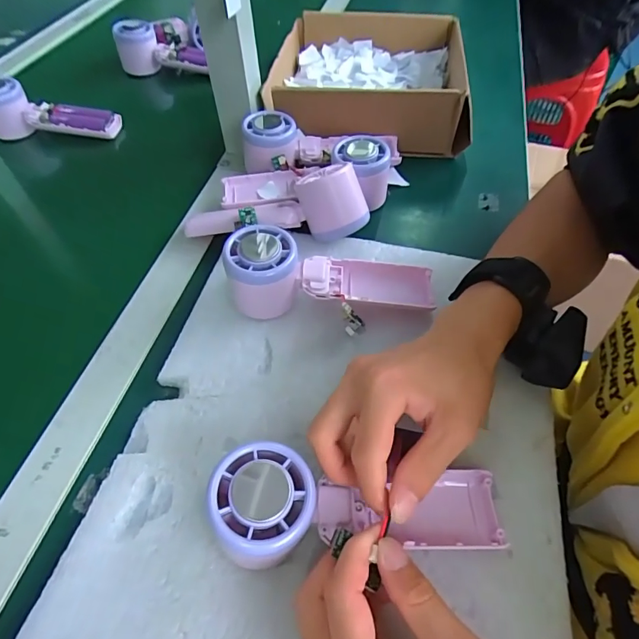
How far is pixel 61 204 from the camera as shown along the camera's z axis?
633 millimetres

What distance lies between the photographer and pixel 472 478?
0.877ft

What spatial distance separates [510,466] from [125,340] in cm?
30.1

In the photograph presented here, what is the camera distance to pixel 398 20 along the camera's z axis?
0.55 m

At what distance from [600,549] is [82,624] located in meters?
0.30

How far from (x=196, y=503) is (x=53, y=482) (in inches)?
4.00

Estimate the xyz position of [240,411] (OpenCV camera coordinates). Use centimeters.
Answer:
(-5.5, 6.5, 30.6)

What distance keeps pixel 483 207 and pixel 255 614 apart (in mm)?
398

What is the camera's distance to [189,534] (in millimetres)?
261

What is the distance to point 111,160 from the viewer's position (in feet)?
1.85

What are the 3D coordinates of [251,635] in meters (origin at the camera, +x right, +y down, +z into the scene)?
(-0.036, 0.167, 0.230)

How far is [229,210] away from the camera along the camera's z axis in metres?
0.41

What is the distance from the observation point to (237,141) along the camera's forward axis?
0.49 m

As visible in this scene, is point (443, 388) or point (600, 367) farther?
point (600, 367)

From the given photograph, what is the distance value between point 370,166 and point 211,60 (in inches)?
7.69

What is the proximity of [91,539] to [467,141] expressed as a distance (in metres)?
0.49

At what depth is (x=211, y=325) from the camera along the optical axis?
352 mm

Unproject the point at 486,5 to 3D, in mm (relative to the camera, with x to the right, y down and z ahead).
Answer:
(337, -635, 880)

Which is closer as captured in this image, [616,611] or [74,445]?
[616,611]

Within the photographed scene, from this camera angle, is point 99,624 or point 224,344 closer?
point 99,624

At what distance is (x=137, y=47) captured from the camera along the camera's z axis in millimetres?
612

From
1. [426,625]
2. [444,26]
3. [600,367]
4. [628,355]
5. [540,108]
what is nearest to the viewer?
[426,625]

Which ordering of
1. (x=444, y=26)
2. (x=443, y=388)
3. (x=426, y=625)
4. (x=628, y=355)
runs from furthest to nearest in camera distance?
1. (x=444, y=26)
2. (x=628, y=355)
3. (x=443, y=388)
4. (x=426, y=625)
